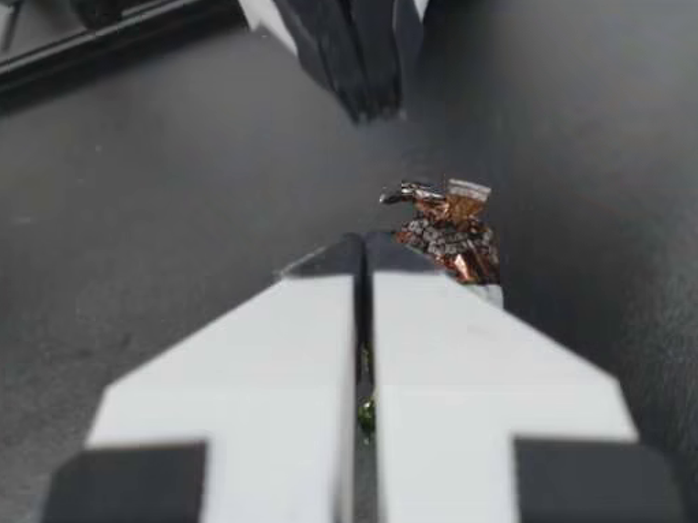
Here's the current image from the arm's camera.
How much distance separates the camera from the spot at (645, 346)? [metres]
0.358 metres
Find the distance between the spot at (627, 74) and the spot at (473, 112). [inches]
3.2 inches
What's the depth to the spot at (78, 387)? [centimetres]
44.7 centimetres
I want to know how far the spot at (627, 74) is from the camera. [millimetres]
450 millimetres
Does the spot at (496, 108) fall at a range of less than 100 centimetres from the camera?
yes
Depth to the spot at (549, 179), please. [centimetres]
42.6 centimetres
